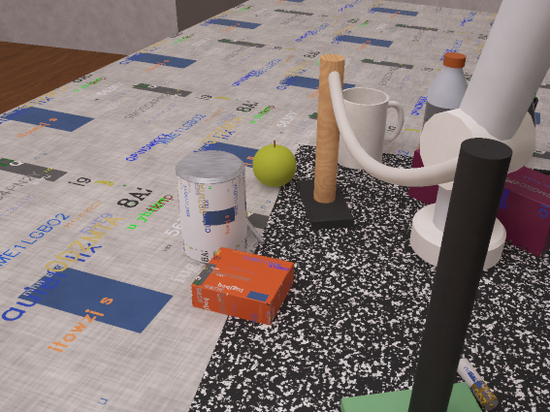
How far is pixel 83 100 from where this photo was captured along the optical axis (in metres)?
1.08

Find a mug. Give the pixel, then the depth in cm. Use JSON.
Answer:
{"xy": [369, 122], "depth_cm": 82.1}

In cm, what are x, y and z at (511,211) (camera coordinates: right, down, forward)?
(28.4, 0.7, 67.5)

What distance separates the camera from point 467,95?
0.57 meters

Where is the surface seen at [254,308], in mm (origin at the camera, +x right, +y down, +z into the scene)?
(-20, 101, 562)

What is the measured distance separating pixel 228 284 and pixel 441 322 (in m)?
0.26

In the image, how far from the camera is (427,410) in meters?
0.41

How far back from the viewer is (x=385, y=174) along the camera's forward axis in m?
0.48

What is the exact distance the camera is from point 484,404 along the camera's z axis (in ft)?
1.54

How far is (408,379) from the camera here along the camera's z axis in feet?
1.66

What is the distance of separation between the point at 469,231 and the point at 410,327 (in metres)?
0.26

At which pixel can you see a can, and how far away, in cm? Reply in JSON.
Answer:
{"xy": [211, 204], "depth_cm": 61.0}

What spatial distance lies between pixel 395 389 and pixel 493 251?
222 mm

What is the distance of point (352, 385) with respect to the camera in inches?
19.69

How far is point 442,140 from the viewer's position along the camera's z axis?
59.5cm

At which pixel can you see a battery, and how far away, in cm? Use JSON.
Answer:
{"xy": [476, 385], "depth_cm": 48.2}
